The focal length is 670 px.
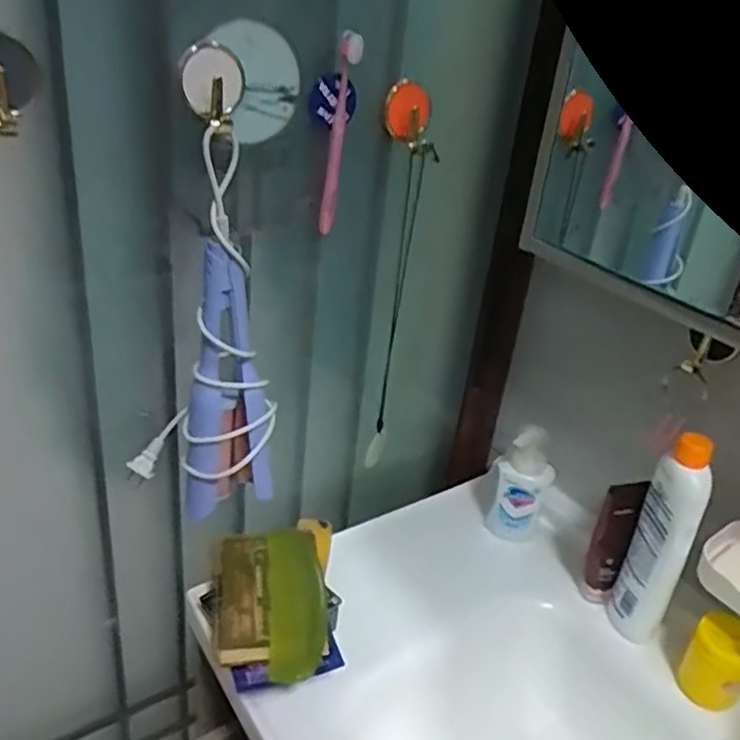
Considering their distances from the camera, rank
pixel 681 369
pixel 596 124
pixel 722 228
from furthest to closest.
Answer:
pixel 722 228 > pixel 596 124 > pixel 681 369

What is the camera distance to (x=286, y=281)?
27.94 inches

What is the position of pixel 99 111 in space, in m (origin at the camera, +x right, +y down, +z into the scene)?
(-0.228, -0.218, 0.563)

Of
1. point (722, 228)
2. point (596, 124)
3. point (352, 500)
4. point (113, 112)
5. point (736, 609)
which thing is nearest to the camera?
point (113, 112)

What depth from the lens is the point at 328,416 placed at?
83.2 centimetres

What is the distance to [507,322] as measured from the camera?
0.91 meters

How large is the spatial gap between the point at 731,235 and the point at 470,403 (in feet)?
1.77

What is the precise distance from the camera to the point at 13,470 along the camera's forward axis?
78.8 centimetres

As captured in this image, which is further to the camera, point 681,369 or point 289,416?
point 289,416

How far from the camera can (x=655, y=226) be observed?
0.94 m

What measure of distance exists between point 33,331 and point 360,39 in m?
0.41

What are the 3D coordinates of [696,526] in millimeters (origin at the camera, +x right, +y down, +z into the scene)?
(324, 155, 663)

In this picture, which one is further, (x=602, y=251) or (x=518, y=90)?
(x=602, y=251)

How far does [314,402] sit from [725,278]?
777 mm

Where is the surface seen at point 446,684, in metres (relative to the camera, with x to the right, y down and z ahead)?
(0.084, 0.346, 0.737)

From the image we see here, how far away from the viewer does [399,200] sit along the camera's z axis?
28.33 inches

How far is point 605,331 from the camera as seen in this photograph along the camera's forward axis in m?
0.83

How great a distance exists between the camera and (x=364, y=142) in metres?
0.67

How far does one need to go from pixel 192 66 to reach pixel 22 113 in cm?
14.2

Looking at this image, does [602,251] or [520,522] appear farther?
[602,251]

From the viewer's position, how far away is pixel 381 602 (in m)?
0.76

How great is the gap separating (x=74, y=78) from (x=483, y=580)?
0.68 metres

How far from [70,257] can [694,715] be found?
76.2cm
